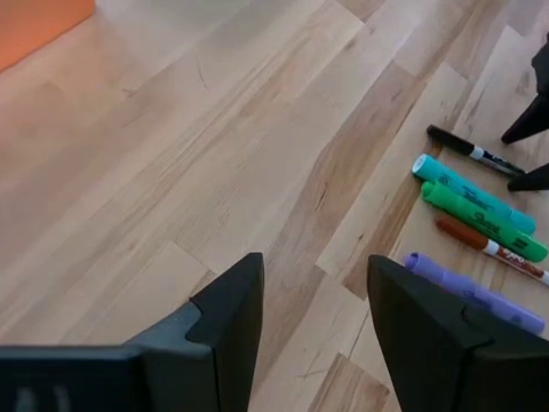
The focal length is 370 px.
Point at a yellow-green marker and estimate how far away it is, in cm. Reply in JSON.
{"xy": [439, 196], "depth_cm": 30.6}
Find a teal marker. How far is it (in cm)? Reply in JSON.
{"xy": [429, 169], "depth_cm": 31.2}
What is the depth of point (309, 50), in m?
0.339
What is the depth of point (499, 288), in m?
0.304
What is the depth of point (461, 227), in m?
0.305
